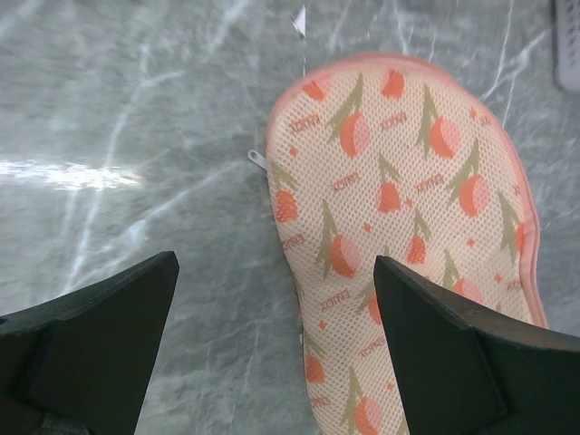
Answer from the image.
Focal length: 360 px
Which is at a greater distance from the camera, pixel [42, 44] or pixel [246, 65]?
Pixel [246, 65]
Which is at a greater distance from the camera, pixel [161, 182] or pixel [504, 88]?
Pixel [504, 88]
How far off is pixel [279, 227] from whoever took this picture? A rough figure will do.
Roughly 0.24 m
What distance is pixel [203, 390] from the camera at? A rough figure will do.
Roughly 0.24 m
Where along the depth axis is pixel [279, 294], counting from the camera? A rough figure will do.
Roughly 0.25 m
